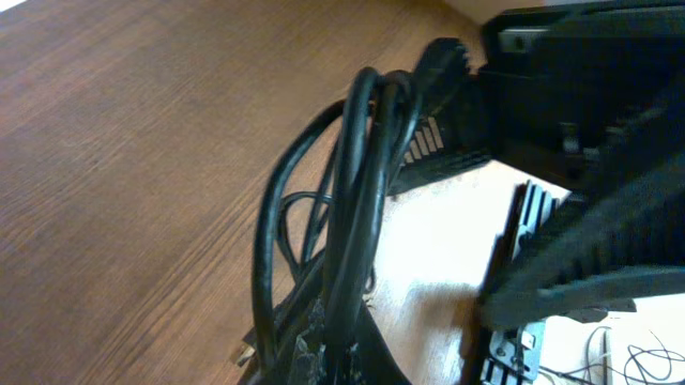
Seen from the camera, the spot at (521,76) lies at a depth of 14.4 centimeters.
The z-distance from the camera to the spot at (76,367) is 31.2 centimeters.
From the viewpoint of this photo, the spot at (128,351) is 32.8 centimeters away.
